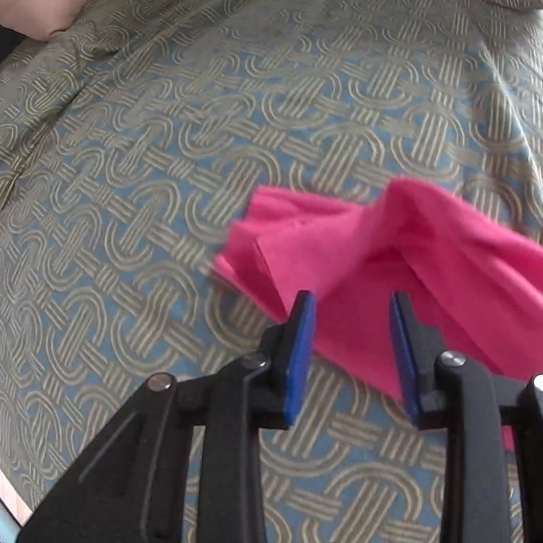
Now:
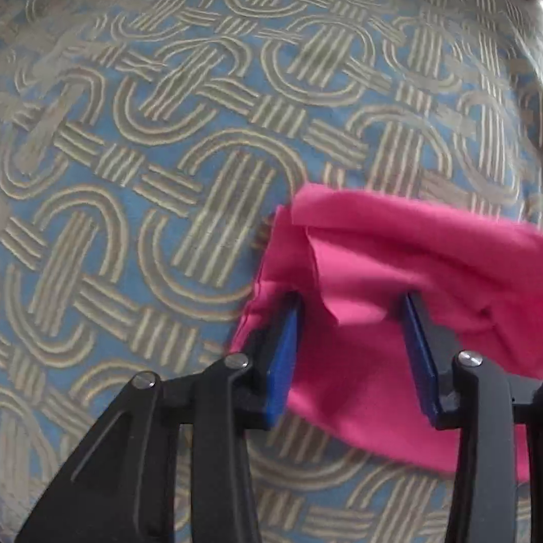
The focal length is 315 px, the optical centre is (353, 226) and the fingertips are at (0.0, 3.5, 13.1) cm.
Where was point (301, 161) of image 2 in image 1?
[278, 162]
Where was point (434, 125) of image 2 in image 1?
[375, 132]
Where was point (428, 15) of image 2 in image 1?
[395, 51]
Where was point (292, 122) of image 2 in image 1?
[276, 140]
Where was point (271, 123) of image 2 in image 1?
[263, 142]
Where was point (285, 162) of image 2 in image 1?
[268, 164]
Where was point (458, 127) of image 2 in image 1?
[398, 130]
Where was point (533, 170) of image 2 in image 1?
[477, 156]
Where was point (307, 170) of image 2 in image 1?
[280, 168]
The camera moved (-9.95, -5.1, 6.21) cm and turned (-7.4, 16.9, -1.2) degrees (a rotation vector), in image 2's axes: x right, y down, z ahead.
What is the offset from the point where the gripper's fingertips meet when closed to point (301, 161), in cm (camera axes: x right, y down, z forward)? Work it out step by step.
In image 1: (278, 162)
Lens distortion: small
With the camera's turn undone = (278, 162) rotated by (7.4, -16.9, 1.2) degrees = (166, 104)
Disparity in x = 166 - 301 = -135 px
Pixels from centre = 166 - 353 = -187 px
Depth = (focal length × move right - pixels from centre × move ahead) / disparity = (315 × (-9.95) - (-187) × 6.21) / (-135) = (-3134.25 - (-1161.27)) / (-135) = -1972.98 / (-135) = 14.6 cm
Right of the camera = (x - centre x) × depth / focal length = (301 - 353) × 14.6 / 315 = -2.4 cm
Down from the camera = (y - centre y) × depth / focal length = (161 - 226) × 14.6 / 315 = -3.0 cm
Offset = (right, down, depth) - fingertips = (-2.4, -3.0, 14.6) - (0.0, 3.5, 13.1) = (-2.4, -6.5, 1.5) cm
Is that point where the fingertips would close? no
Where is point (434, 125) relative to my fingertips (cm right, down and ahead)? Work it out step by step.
In image 1: (375, 132)
Lens distortion: small
With the camera's turn undone = (375, 132) rotated by (7.4, -16.9, 1.2) degrees = (282, 82)
Disparity in x = 282 - 434 = -152 px
Pixels from centre = 282 - 353 = -71 px
Depth = (focal length × move right - pixels from centre × move ahead) / disparity = (315 × (-9.95) - (-71) × 6.21) / (-152) = (-3134.25 - (-440.91)) / (-152) = -2693.34 / (-152) = 17.7 cm
Right of the camera ≈ 4.9 cm
Down from the camera ≈ -6.0 cm
Offset = (right, down, depth) - fingertips = (4.9, -6.0, 17.7) - (0.0, 3.5, 13.1) = (4.9, -9.5, 4.6) cm
Is that point where the fingertips would close? no
